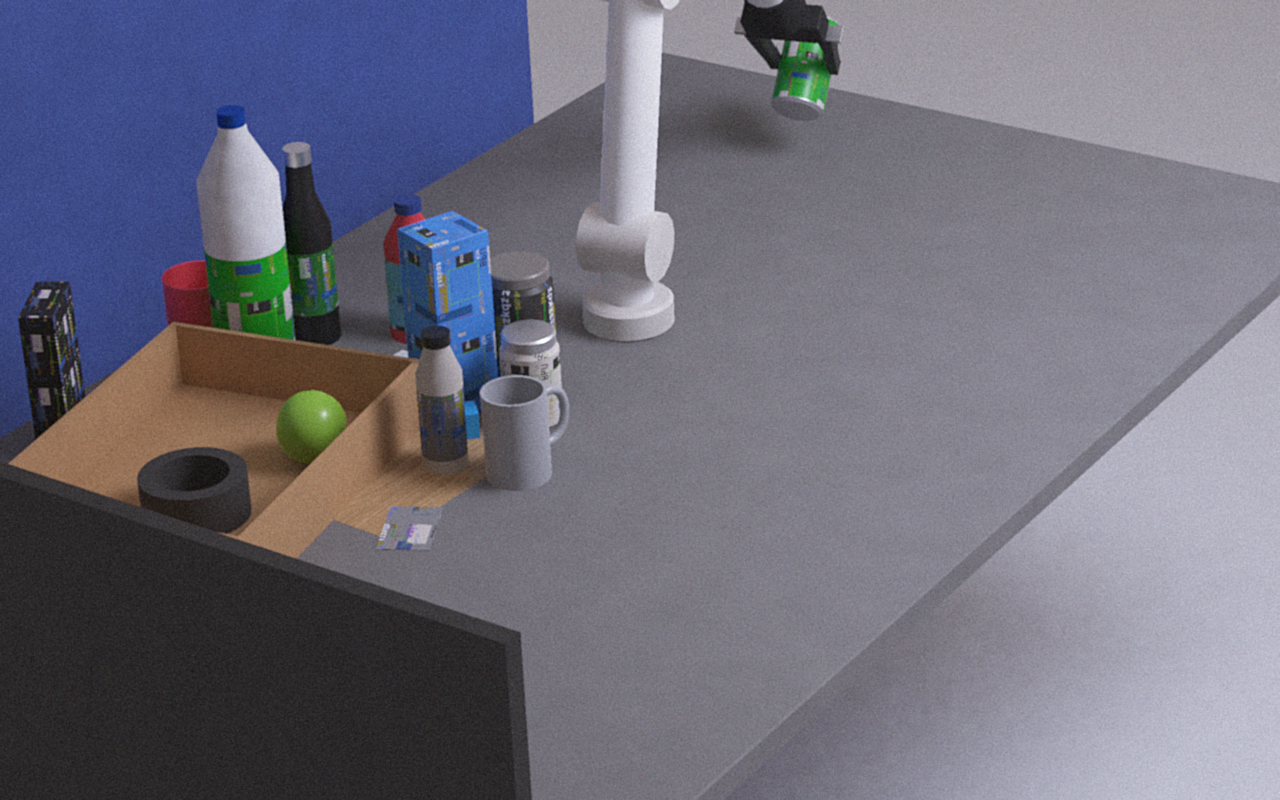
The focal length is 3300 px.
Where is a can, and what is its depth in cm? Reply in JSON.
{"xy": [801, 81], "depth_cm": 403.5}
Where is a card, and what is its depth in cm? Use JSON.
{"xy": [409, 528], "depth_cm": 331.6}
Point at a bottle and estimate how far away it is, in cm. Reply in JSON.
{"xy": [244, 233], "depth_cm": 351.9}
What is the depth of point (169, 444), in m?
3.49
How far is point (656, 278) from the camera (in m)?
3.65
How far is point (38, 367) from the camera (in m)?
3.43
